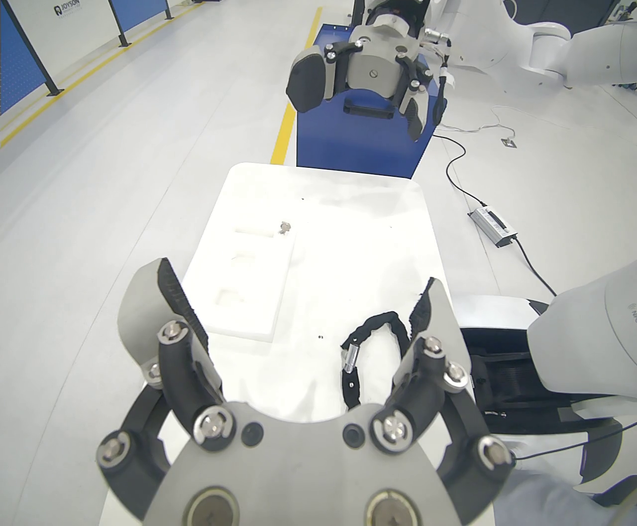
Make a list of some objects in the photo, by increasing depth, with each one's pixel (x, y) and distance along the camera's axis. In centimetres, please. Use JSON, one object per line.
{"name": "white foam tray", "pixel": [239, 293], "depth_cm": 47.6}
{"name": "silver power adapter", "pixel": [497, 230], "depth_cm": 141.4}

